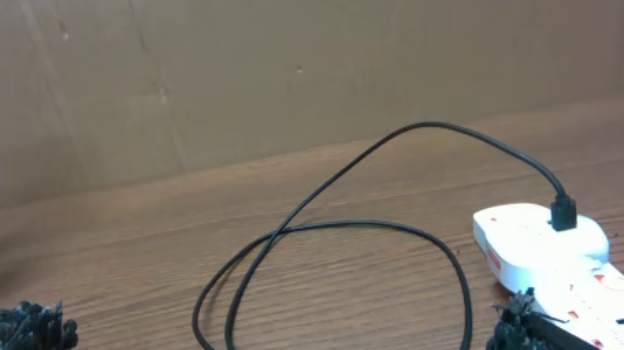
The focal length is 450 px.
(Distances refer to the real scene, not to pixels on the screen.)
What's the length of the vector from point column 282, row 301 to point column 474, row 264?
Around 16.0 cm

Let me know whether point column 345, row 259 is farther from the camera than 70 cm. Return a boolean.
False

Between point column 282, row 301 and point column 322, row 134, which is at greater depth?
Point column 322, row 134

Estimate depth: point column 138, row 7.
Around 54.9 cm

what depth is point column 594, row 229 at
Around 30.5 cm

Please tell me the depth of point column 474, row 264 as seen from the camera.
Around 37.5 cm

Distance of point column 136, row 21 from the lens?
Around 55.6 cm

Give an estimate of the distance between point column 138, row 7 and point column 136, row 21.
Around 1.8 cm

